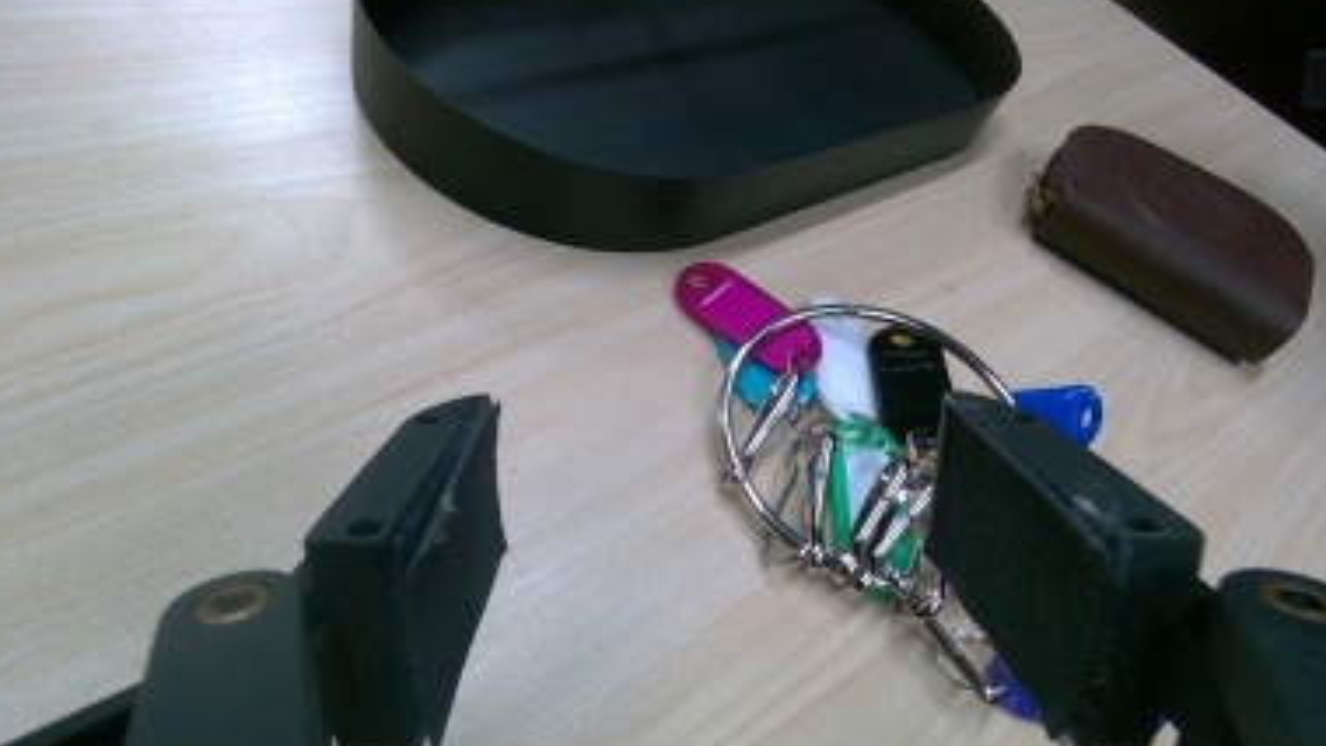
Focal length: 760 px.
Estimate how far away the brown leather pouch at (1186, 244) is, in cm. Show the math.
Actual size ≈ 10.5 cm
Edge pixels: (1051, 163), (1303, 314)
Apparent size = √((1303 − 1051)² + (314 − 163)²) = 294 px
Distance = focal length × actual size / apparent size = 760 × 10.5 / 294 = 27.1 cm
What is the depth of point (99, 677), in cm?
13.0
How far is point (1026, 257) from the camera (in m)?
0.294
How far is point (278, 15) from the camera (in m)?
0.245
